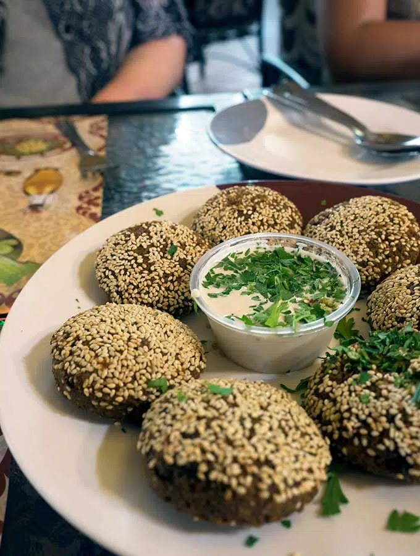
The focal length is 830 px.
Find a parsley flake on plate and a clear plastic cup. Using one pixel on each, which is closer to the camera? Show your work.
Parsley flake on plate: at (332, 496), depth: about 28.8 cm
Clear plastic cup: at (276, 339), depth: about 32.7 cm
Comparison: 28.8 < 32.7
Closer: parsley flake on plate
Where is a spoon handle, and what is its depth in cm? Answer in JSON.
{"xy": [317, 105], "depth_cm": 50.6}
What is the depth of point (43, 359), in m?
0.336
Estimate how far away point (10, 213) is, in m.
0.455
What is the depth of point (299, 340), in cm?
33.1
